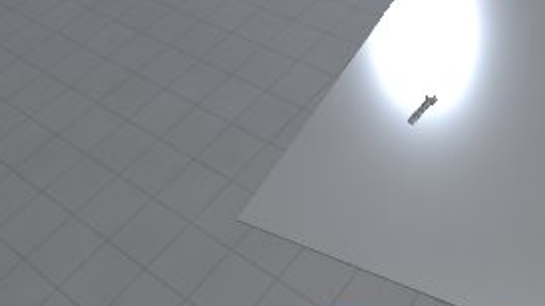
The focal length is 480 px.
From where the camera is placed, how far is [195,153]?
0.418 m

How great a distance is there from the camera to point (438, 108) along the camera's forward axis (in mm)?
367

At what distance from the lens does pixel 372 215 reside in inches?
12.79

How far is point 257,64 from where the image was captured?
0.468 m

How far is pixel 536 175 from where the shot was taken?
0.301 meters
